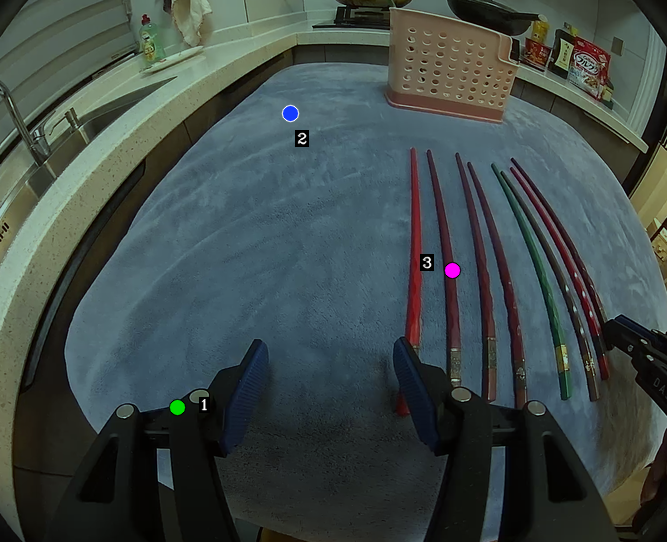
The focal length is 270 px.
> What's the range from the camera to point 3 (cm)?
17.4
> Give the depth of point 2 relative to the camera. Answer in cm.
30.5
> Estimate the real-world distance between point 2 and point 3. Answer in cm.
27.8
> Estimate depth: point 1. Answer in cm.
6.6
